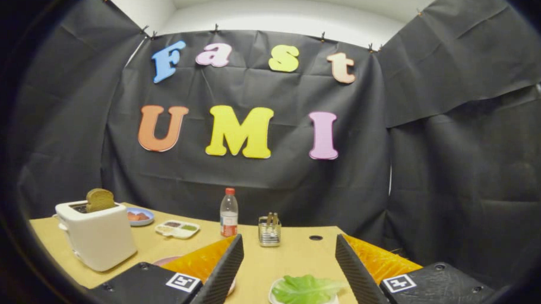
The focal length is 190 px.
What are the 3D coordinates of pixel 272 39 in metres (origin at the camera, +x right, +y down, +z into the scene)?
(-0.020, -0.894, 1.111)

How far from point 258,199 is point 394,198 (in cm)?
77.2

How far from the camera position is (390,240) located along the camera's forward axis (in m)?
0.83

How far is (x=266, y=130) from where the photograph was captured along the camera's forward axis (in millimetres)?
1046

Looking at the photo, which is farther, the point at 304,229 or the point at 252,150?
the point at 252,150

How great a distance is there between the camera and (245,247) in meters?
0.59

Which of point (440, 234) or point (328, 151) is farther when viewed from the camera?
point (328, 151)

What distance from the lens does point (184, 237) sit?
587mm

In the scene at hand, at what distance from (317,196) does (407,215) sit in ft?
1.73

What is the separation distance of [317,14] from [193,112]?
142.8 centimetres

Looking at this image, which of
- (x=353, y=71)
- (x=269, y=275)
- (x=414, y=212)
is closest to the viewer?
(x=269, y=275)

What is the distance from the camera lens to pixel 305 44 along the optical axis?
1120 millimetres

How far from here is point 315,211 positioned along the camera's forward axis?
101.9 centimetres

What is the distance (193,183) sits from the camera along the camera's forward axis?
97.9cm

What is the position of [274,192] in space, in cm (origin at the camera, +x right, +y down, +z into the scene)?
(1.6, 24.5, 100.6)

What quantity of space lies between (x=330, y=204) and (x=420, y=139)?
645 millimetres

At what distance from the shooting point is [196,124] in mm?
1026

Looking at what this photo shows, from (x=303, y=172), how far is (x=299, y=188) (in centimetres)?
10.3

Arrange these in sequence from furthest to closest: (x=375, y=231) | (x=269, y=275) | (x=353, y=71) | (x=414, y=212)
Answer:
1. (x=353, y=71)
2. (x=375, y=231)
3. (x=414, y=212)
4. (x=269, y=275)

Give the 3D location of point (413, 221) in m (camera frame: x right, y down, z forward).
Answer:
(0.704, 0.411, 0.700)

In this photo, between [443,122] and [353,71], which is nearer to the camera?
[443,122]

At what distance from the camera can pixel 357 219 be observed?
0.97 meters

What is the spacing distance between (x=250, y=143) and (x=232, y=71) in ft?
1.74
